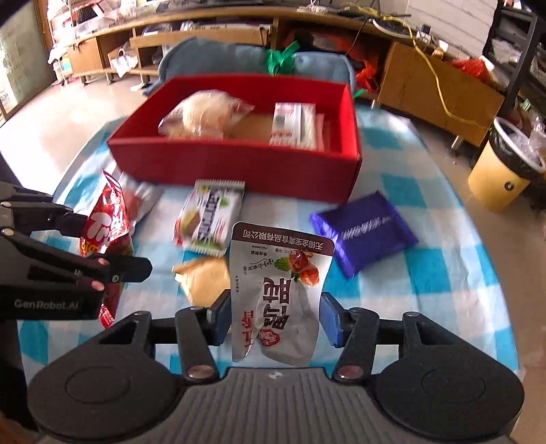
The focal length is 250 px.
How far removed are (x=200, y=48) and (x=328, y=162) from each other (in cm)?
35.0

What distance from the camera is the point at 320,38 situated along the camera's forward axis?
2.316ft

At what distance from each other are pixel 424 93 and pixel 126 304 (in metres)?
0.937

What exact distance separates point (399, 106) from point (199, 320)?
0.915m

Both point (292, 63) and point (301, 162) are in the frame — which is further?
point (292, 63)

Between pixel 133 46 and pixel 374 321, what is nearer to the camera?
pixel 374 321

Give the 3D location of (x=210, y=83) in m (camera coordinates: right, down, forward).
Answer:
(-0.100, -0.242, 0.338)

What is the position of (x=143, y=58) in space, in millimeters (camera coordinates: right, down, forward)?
(-645, -879, 899)

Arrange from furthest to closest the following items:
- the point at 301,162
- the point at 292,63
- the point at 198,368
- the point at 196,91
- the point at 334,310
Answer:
the point at 292,63 > the point at 196,91 > the point at 301,162 > the point at 334,310 > the point at 198,368

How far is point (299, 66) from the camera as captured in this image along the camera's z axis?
1.287ft

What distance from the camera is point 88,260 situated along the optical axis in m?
0.106

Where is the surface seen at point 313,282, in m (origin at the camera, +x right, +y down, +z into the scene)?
(0.022, 0.025, 0.141)

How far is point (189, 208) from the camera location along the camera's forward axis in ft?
0.811

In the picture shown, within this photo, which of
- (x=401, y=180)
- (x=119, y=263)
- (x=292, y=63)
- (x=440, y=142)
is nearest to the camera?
(x=119, y=263)

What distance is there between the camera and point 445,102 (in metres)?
0.617

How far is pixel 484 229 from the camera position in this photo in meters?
0.641

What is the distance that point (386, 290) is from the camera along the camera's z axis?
0.222 m

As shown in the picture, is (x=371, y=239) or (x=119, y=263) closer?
(x=119, y=263)

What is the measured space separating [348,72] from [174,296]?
459 mm

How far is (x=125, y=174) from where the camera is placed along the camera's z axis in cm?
27.8

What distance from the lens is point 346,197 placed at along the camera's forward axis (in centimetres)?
25.8

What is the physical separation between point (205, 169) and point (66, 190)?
0.845ft

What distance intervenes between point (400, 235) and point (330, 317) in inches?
6.77
